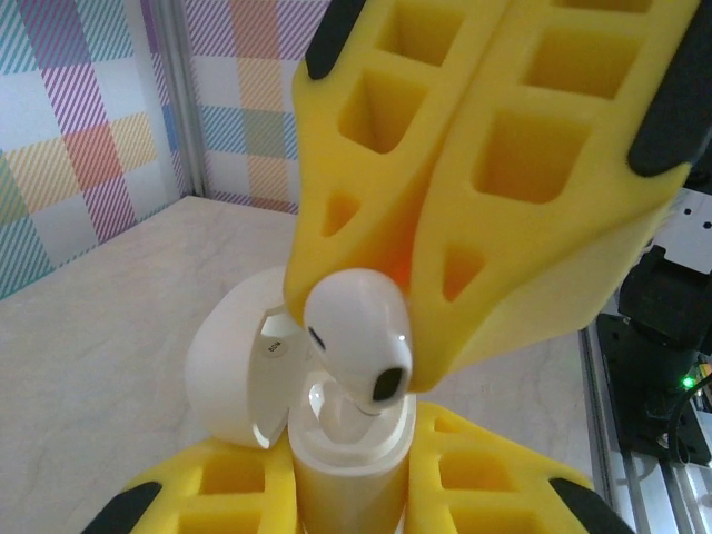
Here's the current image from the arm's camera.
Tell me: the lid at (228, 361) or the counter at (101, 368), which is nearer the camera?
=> lid
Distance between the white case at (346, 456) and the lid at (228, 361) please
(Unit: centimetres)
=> 2.2
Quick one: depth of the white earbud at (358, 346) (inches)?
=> 2.0
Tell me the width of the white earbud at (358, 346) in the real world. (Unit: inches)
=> 0.5
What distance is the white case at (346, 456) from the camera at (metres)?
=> 0.062
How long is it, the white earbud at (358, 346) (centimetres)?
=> 1.8
